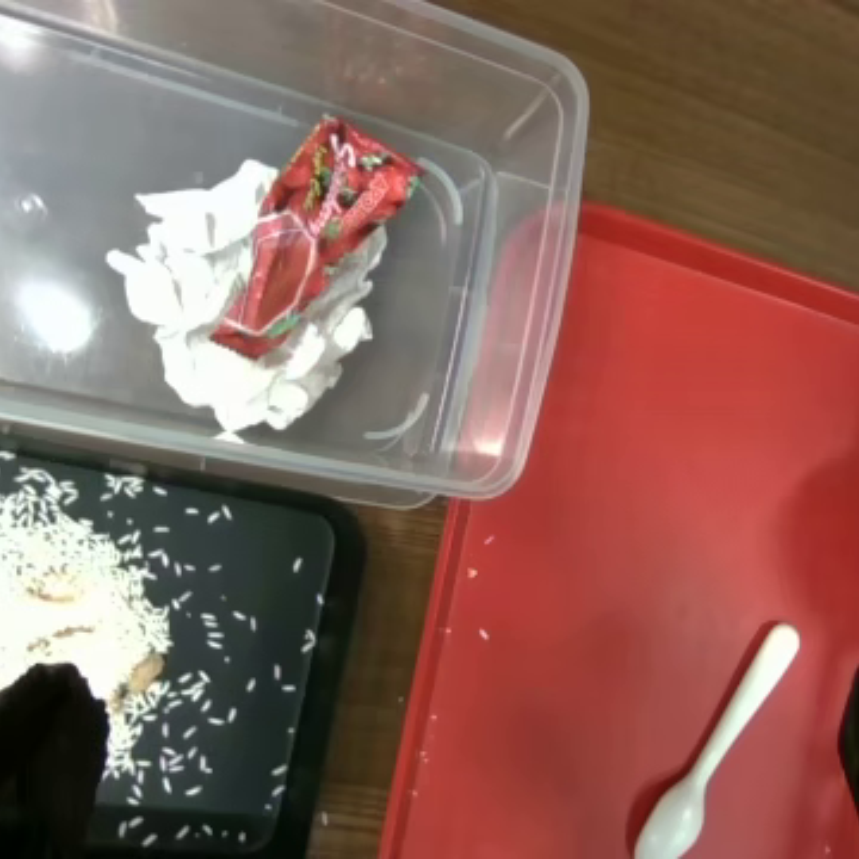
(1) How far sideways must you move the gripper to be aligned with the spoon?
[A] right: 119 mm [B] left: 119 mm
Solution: A
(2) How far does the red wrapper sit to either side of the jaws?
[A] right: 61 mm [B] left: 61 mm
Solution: B
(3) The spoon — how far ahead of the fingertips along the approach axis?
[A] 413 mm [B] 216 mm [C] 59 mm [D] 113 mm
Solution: B
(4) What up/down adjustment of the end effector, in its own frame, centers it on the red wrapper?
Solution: up: 14 mm
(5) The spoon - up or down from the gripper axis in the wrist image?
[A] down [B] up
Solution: A
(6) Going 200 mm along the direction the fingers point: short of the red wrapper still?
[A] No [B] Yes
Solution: B
